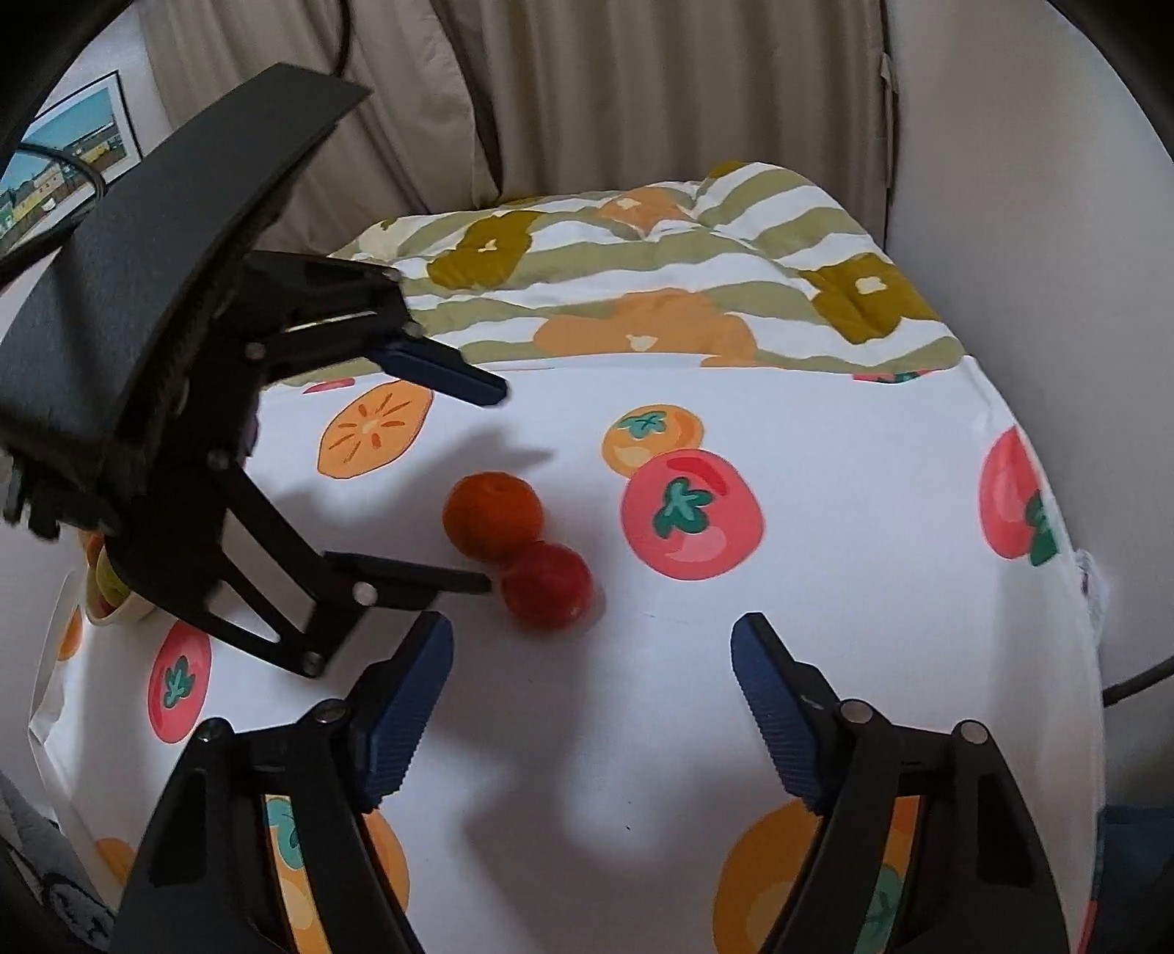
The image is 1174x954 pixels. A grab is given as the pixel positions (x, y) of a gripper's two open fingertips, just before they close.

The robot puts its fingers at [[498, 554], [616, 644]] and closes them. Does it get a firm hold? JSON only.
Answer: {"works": true}

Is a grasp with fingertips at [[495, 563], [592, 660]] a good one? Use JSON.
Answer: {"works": true}

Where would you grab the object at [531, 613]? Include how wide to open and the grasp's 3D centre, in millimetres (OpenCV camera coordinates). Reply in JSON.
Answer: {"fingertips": [[489, 632], [615, 560]], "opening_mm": 54, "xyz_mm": [-13, 35, 163]}

